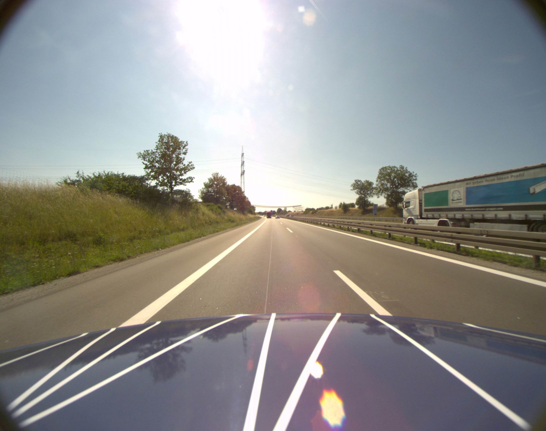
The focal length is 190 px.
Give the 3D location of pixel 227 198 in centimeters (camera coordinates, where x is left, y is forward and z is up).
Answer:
(1463, 5977, 594)

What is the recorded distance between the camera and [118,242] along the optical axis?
10199 mm

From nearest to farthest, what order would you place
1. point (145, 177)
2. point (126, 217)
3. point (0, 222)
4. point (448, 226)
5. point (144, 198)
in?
point (0, 222)
point (126, 217)
point (448, 226)
point (144, 198)
point (145, 177)

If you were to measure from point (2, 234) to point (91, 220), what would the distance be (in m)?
3.94

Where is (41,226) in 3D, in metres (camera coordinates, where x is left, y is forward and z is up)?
(9.55, 7.87, -0.38)

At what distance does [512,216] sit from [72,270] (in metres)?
20.8

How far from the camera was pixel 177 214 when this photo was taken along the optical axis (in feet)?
67.3

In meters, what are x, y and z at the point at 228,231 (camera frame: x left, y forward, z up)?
(5.17, 21.47, -1.59)

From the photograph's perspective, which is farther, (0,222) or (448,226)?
(448,226)

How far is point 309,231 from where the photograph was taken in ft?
58.6

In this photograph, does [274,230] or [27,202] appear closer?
[27,202]

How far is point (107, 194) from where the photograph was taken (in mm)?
16616

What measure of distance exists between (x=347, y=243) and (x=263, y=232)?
381 inches

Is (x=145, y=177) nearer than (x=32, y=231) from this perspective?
No

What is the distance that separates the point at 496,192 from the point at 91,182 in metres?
28.8

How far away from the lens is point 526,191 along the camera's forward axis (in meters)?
10.2

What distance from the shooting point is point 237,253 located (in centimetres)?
864

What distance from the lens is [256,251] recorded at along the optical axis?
29.7ft

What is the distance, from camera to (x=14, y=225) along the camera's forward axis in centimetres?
733

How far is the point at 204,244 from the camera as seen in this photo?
1186cm

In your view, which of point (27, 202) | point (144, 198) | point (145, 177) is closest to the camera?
point (27, 202)

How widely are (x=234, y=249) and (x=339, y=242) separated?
5.69 m

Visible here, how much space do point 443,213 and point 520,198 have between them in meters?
4.94
